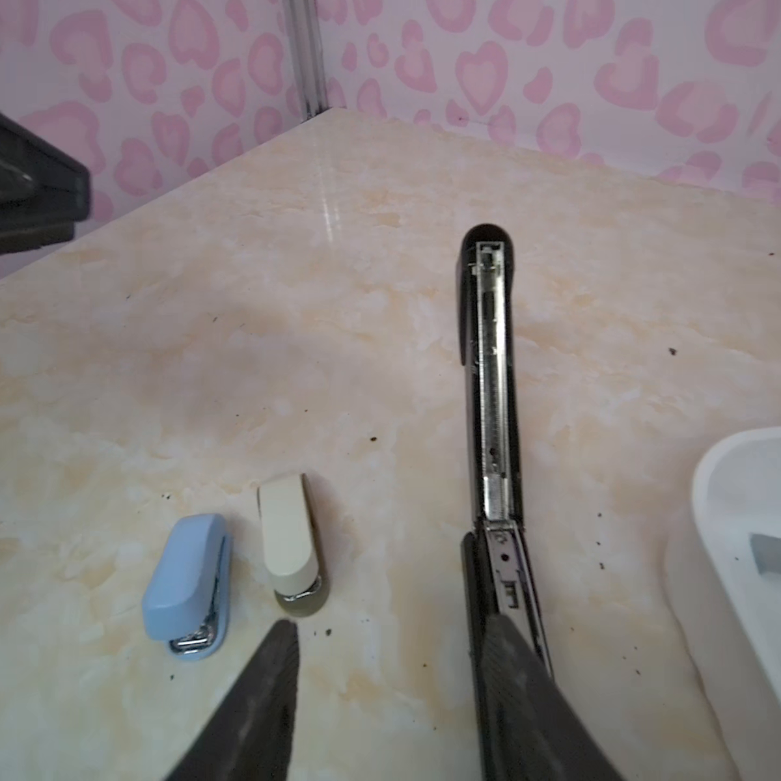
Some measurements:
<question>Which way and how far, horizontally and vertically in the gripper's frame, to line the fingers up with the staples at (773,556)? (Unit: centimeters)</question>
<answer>right 19 cm; down 8 cm</answer>
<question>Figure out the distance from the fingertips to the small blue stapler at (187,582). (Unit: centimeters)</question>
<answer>14 cm</answer>
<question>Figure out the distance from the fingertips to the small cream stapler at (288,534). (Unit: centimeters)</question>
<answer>12 cm</answer>
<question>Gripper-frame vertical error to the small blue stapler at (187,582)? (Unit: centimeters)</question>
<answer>down 7 cm</answer>
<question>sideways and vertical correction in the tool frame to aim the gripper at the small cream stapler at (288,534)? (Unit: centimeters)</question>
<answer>left 4 cm; down 6 cm</answer>
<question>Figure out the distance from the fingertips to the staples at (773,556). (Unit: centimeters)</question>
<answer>23 cm</answer>
